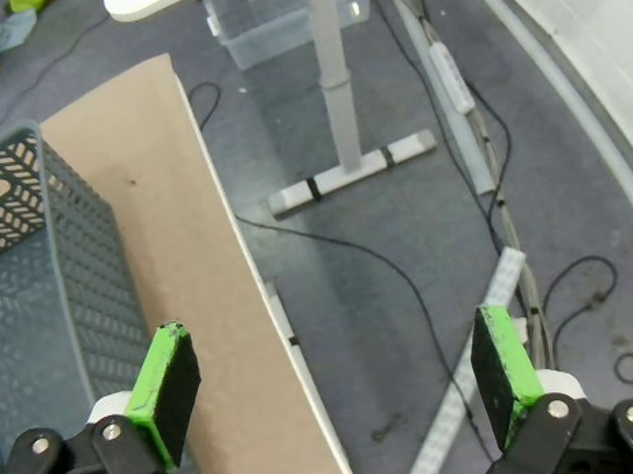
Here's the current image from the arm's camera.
From where the picture was taken, the spot at pixel column 49, row 283 is about 0.42 metres away.
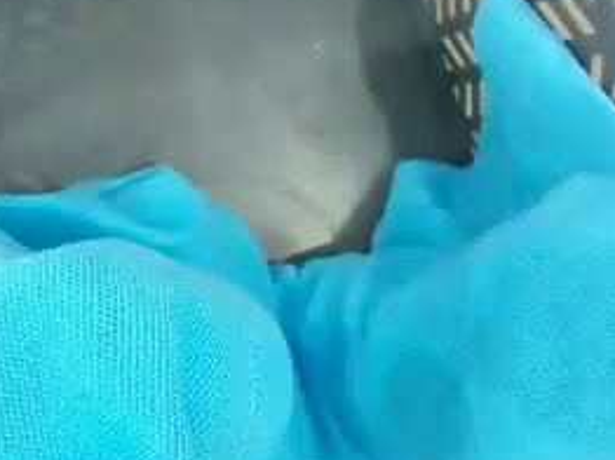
From where the picture was taken, the spot at pixel column 604, row 179 is about 0.20 metres away.
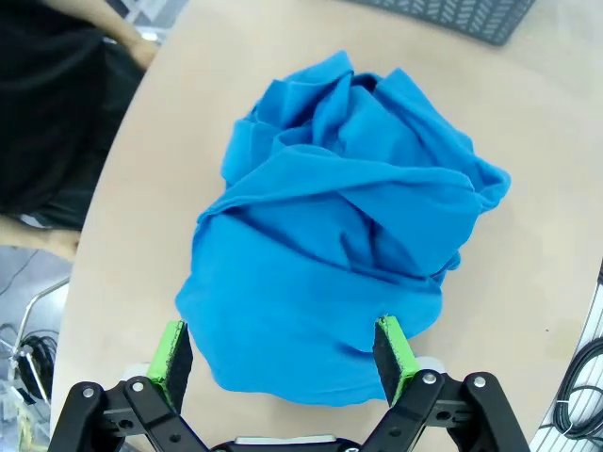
From where the picture was taken, the spot at pixel column 577, row 165 is about 0.29 metres away.
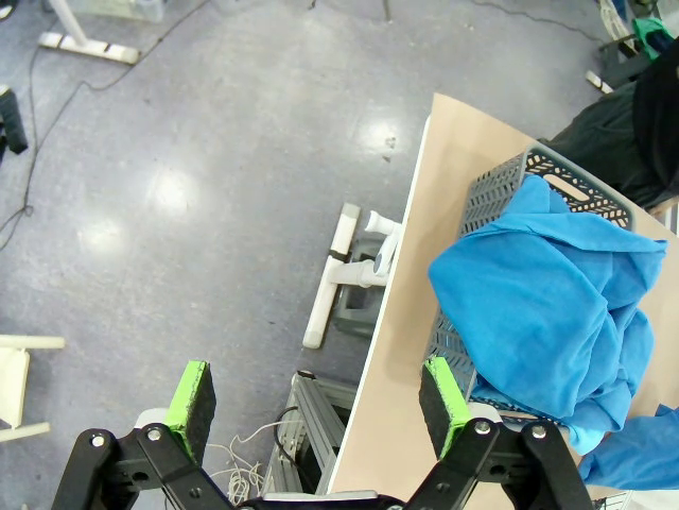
From where the picture was taken, the spot at pixel column 472, row 210 is about 0.46 metres away.
